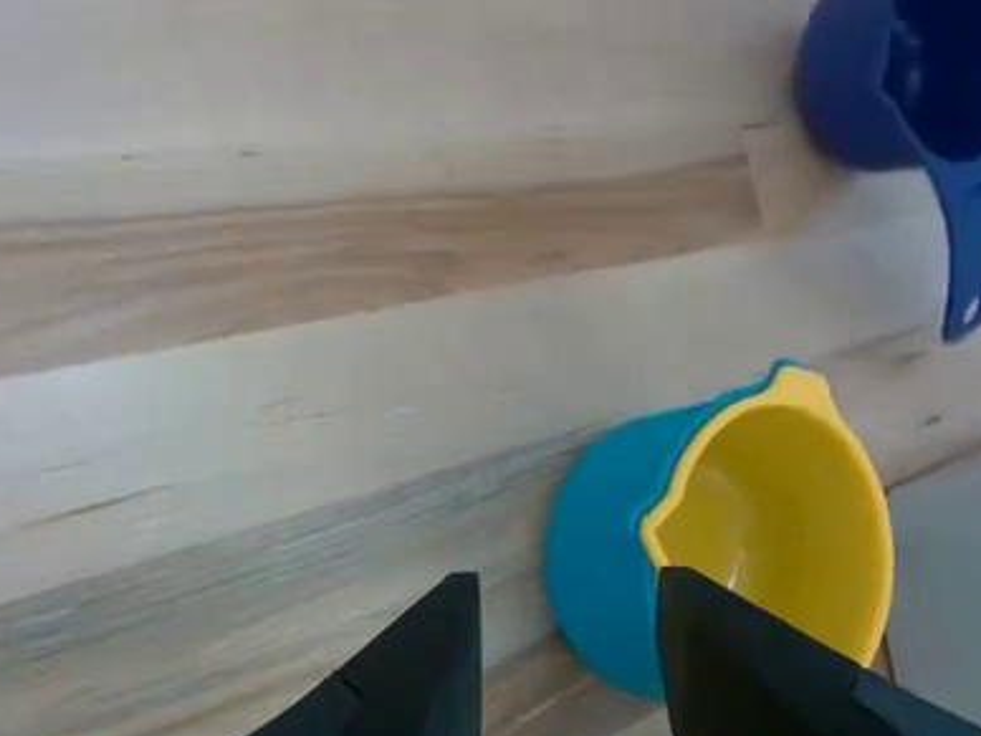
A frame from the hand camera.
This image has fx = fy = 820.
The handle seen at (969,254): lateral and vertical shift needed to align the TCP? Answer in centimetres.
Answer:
15.6 to the right, 2.7 up
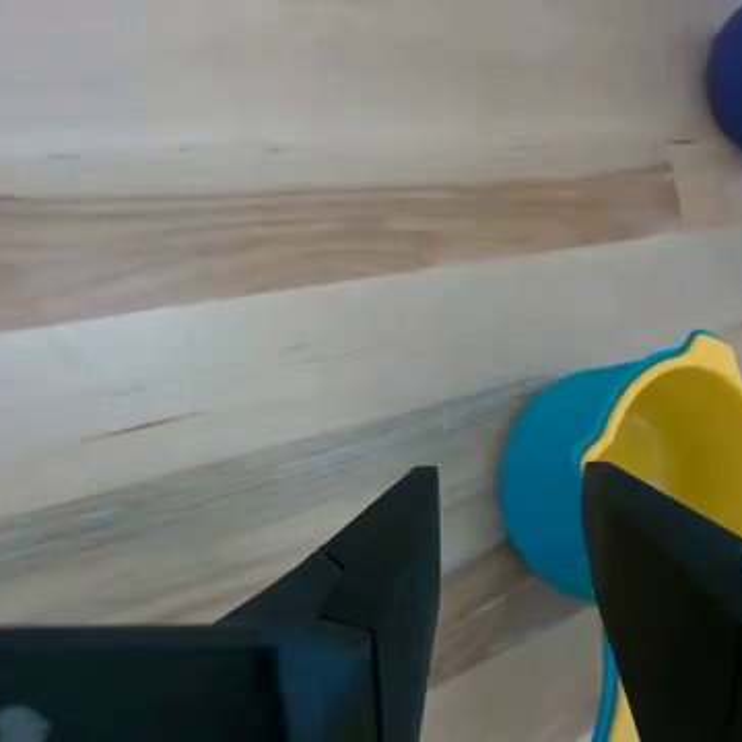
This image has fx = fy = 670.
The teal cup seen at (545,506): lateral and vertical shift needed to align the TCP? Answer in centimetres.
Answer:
1.9 to the right, 5.2 down
